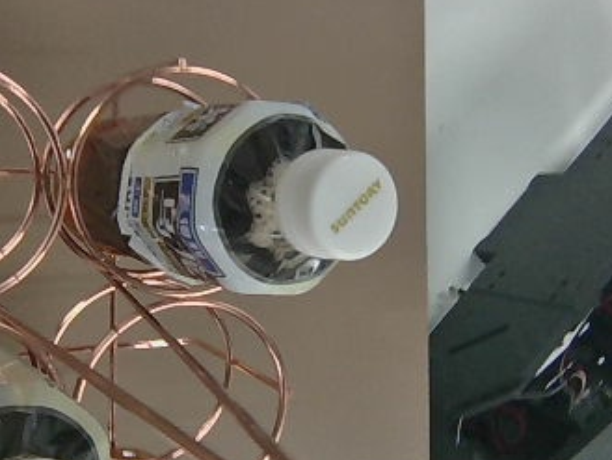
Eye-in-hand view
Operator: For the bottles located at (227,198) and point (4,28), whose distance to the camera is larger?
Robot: Point (4,28)
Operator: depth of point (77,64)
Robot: 0.499 m
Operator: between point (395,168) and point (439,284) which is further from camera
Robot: Point (439,284)
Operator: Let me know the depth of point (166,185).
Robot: 0.328 m
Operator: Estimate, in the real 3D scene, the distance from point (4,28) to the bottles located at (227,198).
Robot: 0.249 m
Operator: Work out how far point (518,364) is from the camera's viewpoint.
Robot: 0.660 m
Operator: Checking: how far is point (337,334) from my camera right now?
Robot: 0.590 m
